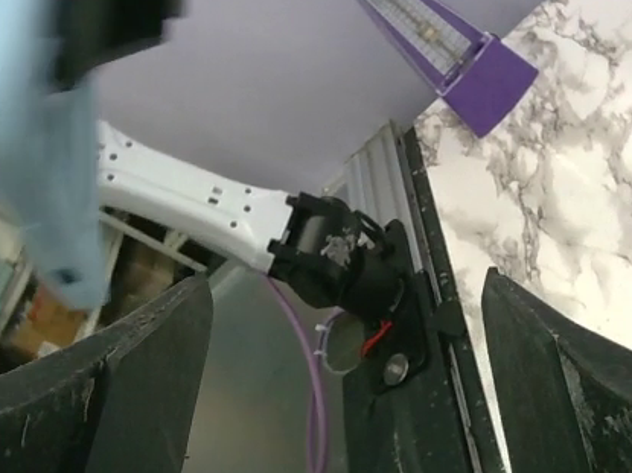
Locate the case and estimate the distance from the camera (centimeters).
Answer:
(25, 43), 11.1 centimeters

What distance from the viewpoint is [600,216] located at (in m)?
0.447

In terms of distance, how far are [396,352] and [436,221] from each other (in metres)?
0.147

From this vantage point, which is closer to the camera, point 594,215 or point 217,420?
point 594,215

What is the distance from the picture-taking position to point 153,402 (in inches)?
4.44

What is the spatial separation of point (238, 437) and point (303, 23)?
1.638ft

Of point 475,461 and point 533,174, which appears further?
point 533,174

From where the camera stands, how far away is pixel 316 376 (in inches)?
25.40

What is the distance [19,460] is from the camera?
2.85 inches

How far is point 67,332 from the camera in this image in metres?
2.321

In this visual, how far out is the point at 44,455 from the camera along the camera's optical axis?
0.078 meters

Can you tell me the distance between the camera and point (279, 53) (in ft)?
2.422

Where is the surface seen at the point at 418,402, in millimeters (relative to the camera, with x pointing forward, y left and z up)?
(513, -88, -142)

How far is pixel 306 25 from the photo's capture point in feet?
2.337

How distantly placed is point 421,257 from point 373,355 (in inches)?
4.33

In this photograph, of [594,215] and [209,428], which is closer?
[594,215]

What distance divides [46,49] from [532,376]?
107mm

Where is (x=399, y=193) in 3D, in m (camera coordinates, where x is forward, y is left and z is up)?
(0.695, -0.099, 0.050)
